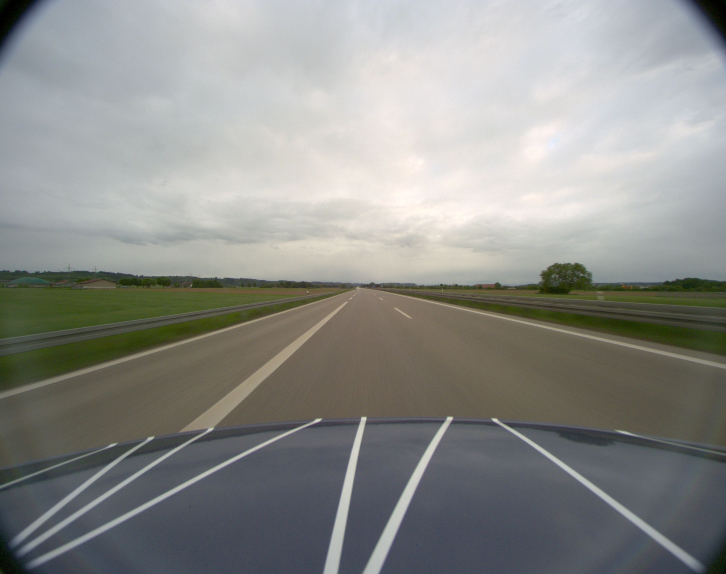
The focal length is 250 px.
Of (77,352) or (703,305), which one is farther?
(703,305)

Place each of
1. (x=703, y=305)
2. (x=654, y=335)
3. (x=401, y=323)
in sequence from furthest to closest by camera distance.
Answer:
1. (x=703, y=305)
2. (x=401, y=323)
3. (x=654, y=335)

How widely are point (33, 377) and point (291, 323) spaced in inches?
303

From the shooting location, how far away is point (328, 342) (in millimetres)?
7828

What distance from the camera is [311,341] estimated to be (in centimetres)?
793

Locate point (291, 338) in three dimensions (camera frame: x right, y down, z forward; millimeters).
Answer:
(-2439, 1625, 8568)

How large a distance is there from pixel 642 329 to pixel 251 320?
1534 centimetres

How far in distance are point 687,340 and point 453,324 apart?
6193 millimetres

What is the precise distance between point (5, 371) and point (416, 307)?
1776 cm

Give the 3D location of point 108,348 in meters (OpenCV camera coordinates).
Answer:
(-6.40, 1.47, 6.38)

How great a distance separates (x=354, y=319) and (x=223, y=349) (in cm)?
660

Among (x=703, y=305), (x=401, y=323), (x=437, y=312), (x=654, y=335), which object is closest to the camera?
(x=654, y=335)

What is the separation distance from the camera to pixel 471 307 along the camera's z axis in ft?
57.6

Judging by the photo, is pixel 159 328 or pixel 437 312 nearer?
pixel 159 328

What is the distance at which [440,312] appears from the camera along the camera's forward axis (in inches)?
587

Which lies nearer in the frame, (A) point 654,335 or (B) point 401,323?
(A) point 654,335

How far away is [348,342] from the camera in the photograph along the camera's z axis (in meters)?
7.61

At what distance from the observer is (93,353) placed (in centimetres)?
612

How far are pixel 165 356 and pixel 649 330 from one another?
1336cm

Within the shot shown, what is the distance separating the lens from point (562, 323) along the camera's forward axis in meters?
9.64

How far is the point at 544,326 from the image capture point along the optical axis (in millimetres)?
9719

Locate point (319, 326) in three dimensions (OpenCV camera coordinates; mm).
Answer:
(-1935, 1566, 11013)

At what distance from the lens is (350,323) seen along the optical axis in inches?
455
